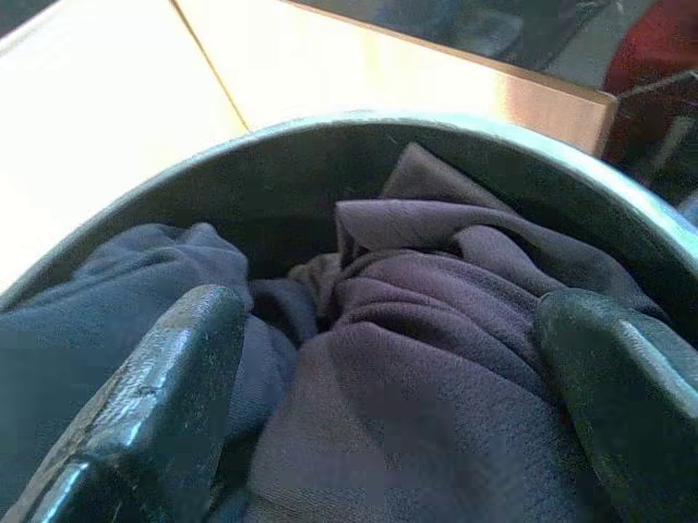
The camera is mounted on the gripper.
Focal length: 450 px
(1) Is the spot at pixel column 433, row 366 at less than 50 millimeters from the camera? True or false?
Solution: False.
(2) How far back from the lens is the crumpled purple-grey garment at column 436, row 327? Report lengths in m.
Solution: Approx. 0.101 meters.
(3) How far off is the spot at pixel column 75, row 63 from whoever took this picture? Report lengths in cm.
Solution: Approx. 83.7 centimeters.
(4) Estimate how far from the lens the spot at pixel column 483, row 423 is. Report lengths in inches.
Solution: Approx. 3.4 inches.
